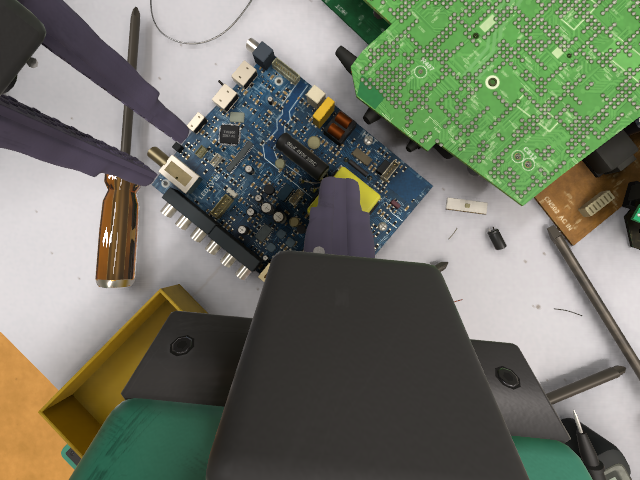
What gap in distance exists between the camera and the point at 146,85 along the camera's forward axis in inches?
4.99

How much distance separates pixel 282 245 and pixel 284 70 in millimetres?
124

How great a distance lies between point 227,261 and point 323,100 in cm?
12.8

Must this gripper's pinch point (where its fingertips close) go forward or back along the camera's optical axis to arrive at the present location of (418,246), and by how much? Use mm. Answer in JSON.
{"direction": "forward", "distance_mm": 35}

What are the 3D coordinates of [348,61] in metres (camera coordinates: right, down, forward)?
(0.018, -0.111, 0.174)

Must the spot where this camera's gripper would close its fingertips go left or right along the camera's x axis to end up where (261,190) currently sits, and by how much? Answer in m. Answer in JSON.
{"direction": "left", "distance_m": 0.052}

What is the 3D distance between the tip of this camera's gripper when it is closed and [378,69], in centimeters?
7.7

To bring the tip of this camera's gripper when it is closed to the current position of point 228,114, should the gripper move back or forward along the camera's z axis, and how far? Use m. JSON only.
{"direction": "forward", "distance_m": 0.032}

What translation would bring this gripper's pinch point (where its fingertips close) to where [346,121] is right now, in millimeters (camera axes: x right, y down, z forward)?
(6, -49, 19)

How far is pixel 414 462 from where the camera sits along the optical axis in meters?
0.026

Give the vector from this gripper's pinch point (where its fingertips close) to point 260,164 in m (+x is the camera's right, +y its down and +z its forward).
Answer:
(-0.053, -0.024, 0.031)

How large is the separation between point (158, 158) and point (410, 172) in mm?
173

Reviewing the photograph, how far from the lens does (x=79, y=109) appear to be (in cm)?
20.6

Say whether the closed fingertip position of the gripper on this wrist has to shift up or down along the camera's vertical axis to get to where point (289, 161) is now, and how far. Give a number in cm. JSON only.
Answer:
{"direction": "up", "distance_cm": 2.6}

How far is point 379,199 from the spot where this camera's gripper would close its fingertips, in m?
0.031

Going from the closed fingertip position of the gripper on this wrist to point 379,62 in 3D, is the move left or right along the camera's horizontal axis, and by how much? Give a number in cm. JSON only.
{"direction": "right", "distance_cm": 2.5}

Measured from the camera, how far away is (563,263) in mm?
200

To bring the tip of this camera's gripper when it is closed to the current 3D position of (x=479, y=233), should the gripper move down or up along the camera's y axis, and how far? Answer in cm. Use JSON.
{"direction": "down", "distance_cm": 2.4}

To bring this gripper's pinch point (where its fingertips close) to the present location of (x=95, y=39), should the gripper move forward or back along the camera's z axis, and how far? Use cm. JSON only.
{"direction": "back", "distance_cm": 6.7}

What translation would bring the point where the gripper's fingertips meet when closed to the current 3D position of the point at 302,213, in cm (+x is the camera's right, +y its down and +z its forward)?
(-2.3, 1.1, 3.0)
